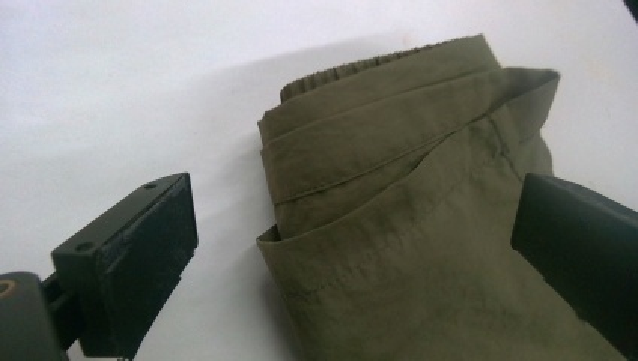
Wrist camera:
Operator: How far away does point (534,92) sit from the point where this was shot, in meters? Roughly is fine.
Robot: Approx. 0.13 meters
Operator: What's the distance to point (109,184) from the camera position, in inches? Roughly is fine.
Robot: Approx. 5 inches
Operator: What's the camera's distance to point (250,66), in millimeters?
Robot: Approx. 160 millimeters
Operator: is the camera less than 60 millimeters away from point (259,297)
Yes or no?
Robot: No
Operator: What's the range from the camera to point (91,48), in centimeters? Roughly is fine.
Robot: Approx. 13 centimeters
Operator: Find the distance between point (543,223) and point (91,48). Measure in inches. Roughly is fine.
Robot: Approx. 7 inches
